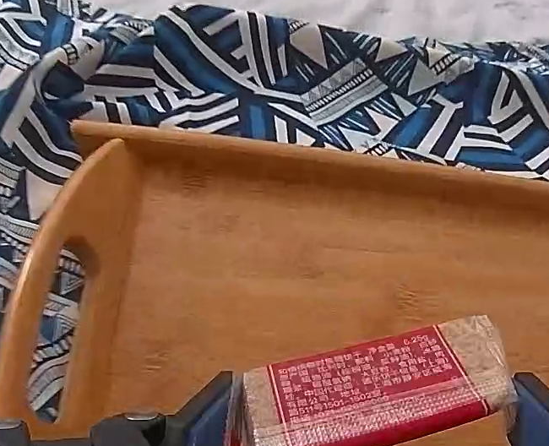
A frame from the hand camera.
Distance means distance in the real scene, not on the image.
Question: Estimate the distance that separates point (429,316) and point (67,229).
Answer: 16.6 centimetres

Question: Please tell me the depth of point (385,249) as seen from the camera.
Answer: 31.0 centimetres

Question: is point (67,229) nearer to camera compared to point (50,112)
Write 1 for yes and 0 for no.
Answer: 1

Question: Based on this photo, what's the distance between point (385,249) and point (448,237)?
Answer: 3.9 centimetres

